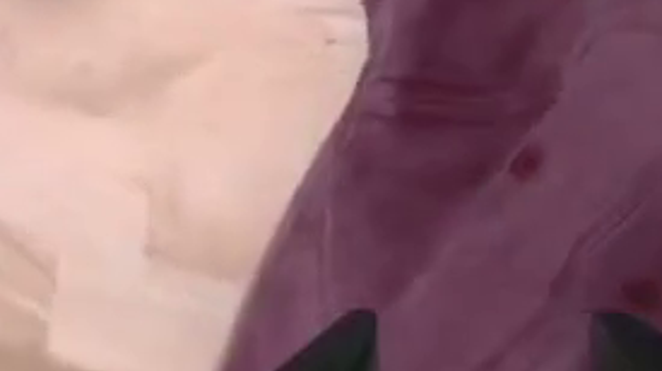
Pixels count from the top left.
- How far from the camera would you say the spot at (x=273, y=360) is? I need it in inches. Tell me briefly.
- Approximately 10.2in.
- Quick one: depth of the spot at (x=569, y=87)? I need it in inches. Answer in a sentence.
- Its depth is about 7.6in.
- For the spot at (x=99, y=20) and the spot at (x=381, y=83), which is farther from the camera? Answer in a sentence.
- It's the spot at (x=99, y=20).
